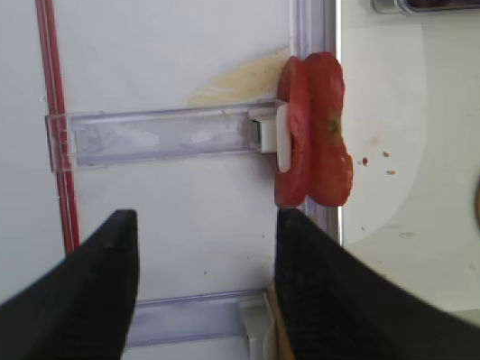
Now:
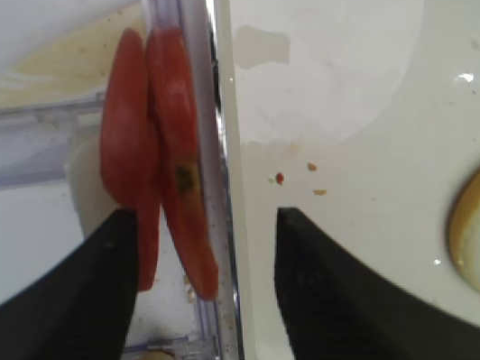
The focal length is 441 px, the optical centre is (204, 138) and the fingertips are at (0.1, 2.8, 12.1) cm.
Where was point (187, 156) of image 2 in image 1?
[337, 114]
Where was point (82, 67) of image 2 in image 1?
[251, 84]
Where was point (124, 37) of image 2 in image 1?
[293, 58]
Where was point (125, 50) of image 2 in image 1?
[297, 64]
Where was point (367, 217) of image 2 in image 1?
[423, 193]
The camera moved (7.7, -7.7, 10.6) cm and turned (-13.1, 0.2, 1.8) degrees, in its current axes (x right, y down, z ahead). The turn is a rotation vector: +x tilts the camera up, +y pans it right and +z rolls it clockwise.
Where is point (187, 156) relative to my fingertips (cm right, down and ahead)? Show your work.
Same point in image 1: (337, 114)
Lens distortion: small
Without the rotation = (337, 114) rotated by (13.1, -0.2, -1.8) degrees = (338, 5)
Shift in x = 338 - 187 = 151 px
Pixels from centre = 338 - 204 = 134 px
Depth = (focal length × move right - pixels from centre × move ahead) / shift = (441 × 7.7 - 134 × 10.6) / 151 = (3395.7 - 1420.4) / 151 = 1975.3 / 151 = 13.1 cm
Right of the camera = (x - centre x) × depth / focal length = (187 - 204) × 13.1 / 441 = -0.5 cm
Down from the camera = (y - centre y) × depth / focal length = (156 - 138) × 13.1 / 441 = 0.5 cm
From the fingertips = (right, down, depth) - fingertips = (-0.5, 0.5, 13.1) - (0.1, 2.8, 12.1) = (-0.6, -2.3, 1.0) cm
Is that point where the fingertips would close? no
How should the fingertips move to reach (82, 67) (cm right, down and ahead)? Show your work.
Same point in image 1: (251, 84)
Lens distortion: small
Without the rotation = (251, 84) rotated by (13.1, -0.2, -1.8) degrees = (249, -25)
Shift in x = 249 - 82 = 167 px
Pixels from centre = 249 - 204 = 45 px
Depth = (focal length × move right - pixels from centre × move ahead) / shift = (441 × 7.7 - 45 × 10.6) / 167 = (3395.7 - 477) / 167 = 2918.7 / 167 = 17.5 cm
Right of the camera = (x - centre x) × depth / focal length = (82 - 204) × 17.5 / 441 = -4.8 cm
Down from the camera = (y - centre y) × depth / focal length = (67 - 138) × 17.5 / 441 = -2.8 cm
From the fingertips = (right, down, depth) - fingertips = (-4.8, -2.8, 17.5) - (0.1, 2.8, 12.1) = (-4.9, -5.6, 5.4) cm
Is that point where the fingertips would close? no
